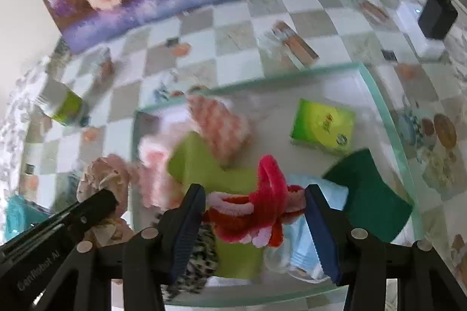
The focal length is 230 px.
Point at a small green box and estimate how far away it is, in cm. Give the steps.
Pixel: (322, 126)
Endpoints: (294, 120), (353, 134)
Size in the image = sqrt((353 - 294)^2 + (134 - 120)^2) = 61 px
True size: about 6.3 cm
Distance = focal length * true size / size in the image = 230 * 6.3 / 61 = 23.8 cm
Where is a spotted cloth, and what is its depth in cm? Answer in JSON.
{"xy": [198, 257], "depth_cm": 16.4}
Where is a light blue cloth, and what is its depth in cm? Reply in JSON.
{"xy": [300, 250], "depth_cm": 16.5}
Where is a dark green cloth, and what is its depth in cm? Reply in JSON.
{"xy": [368, 194], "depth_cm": 19.0}
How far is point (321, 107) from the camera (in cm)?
23.7
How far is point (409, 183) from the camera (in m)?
0.191
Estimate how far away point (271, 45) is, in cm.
31.3
